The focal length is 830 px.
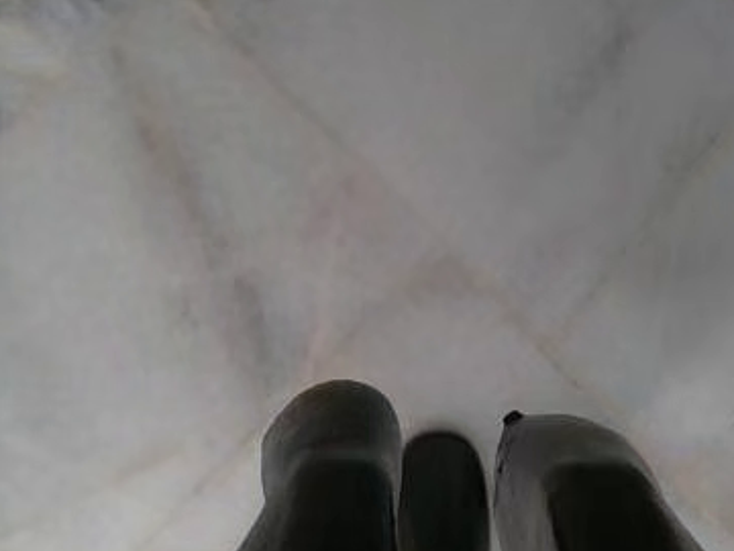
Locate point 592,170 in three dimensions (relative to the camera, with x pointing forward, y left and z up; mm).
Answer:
(640, -173, 80)

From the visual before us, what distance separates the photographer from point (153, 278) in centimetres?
64.4

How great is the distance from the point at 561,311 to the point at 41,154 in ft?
1.39

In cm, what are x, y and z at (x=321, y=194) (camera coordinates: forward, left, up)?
(64.4, 3.6, 6.1)

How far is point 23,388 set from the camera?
2.111 ft

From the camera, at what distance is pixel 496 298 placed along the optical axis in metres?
0.63

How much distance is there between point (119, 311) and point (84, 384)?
0.210ft

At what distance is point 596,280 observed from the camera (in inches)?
24.91

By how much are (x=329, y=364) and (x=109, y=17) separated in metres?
0.32

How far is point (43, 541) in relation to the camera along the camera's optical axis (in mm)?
632

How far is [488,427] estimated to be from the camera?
2.052 ft

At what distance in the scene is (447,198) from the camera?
0.64 metres

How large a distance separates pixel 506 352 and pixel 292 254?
0.595ft

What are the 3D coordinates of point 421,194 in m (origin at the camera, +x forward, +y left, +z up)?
(0.642, -0.041, 0.061)

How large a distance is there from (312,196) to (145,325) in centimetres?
16.4

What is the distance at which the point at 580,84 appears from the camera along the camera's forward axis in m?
0.65

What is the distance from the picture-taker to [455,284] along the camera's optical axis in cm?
63.5

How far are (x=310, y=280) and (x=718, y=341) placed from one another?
0.32 metres
